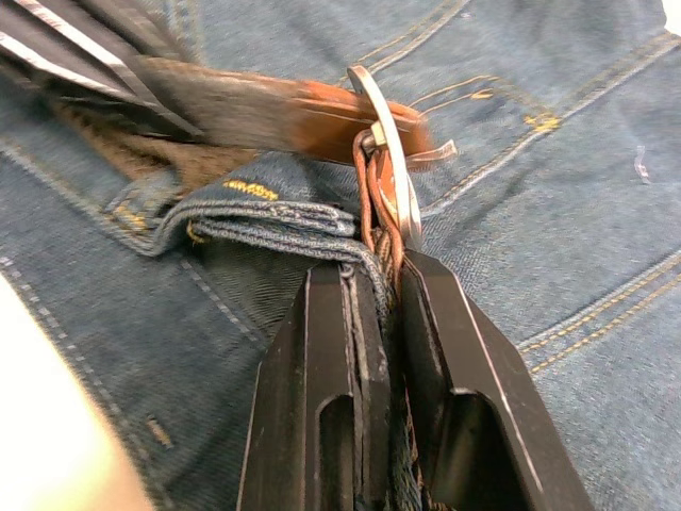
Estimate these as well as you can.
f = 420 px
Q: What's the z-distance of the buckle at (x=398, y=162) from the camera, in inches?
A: 3.7
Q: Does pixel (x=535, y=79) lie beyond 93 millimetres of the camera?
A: Yes
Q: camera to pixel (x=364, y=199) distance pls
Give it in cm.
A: 9.2
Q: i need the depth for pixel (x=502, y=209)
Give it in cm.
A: 16.6
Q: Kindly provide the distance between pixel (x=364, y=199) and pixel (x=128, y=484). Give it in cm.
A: 8.8
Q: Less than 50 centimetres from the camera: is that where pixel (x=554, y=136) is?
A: Yes
